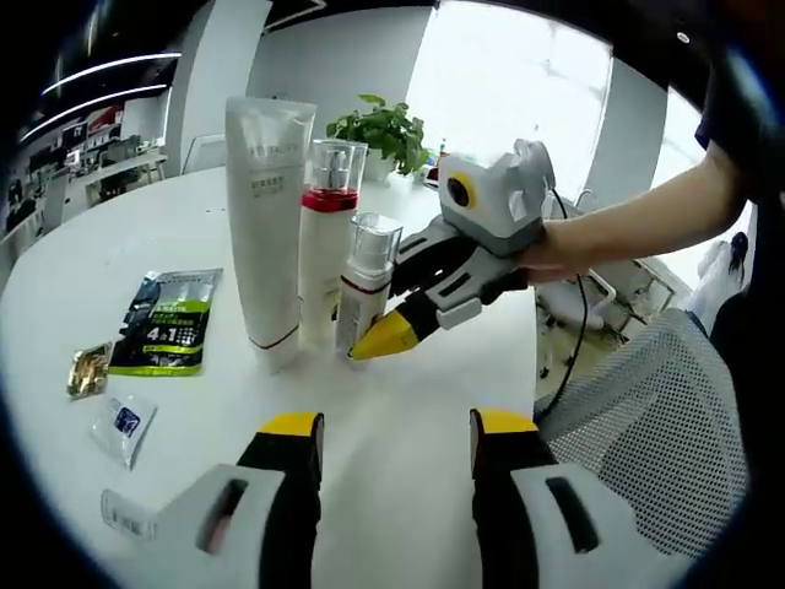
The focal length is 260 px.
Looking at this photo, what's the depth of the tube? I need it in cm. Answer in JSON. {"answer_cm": 12.6}
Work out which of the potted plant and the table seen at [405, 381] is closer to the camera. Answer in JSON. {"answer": "table"}
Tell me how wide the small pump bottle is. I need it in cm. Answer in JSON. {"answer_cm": 3.1}
